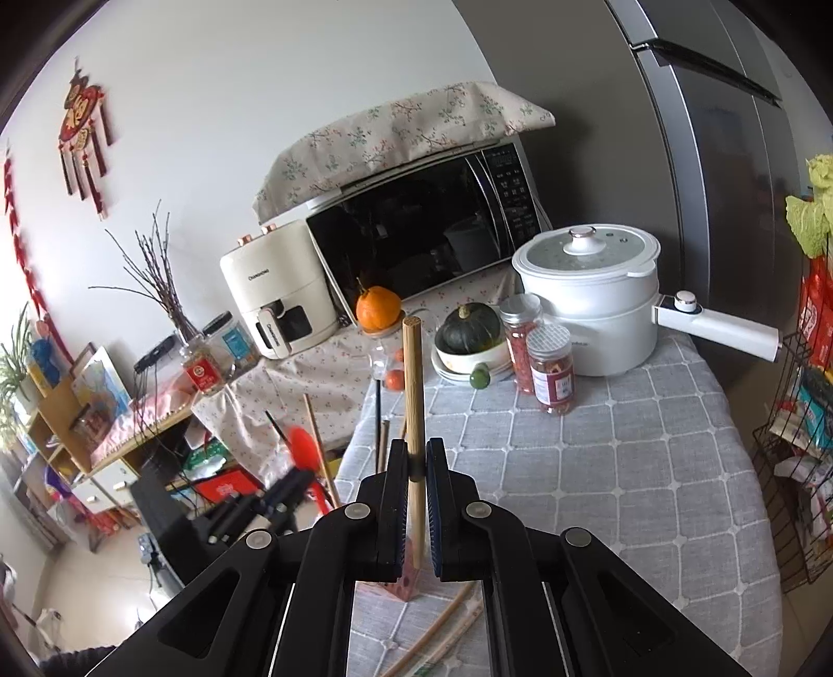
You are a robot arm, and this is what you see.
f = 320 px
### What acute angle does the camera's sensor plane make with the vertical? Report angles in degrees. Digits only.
27

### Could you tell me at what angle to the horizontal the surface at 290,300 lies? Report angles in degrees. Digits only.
87

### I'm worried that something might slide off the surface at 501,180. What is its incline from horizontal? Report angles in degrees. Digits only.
88

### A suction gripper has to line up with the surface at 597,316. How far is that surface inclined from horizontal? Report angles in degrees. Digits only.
89

